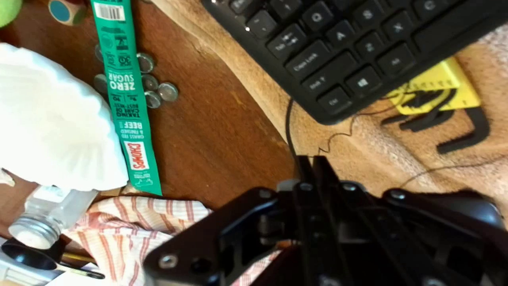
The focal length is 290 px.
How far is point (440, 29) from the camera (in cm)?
17.7
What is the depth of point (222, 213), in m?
0.11
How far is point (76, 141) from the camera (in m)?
0.33
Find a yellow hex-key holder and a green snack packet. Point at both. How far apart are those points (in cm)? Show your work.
Yellow hex-key holder: pixel (448, 85), depth ≈ 21.2 cm
Green snack packet: pixel (122, 91), depth ≈ 26.7 cm
Gap across the image ≈ 26.2 cm
Depth gap = 26.7 - 21.2 = 5.5 cm
Straight-line distance = sqrt(gap across the image^2 + depth gap^2) = sqrt(26.2^2 + 5.5^2) = 26.8 cm
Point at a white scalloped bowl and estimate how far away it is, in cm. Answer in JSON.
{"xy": [55, 118], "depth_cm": 31.8}
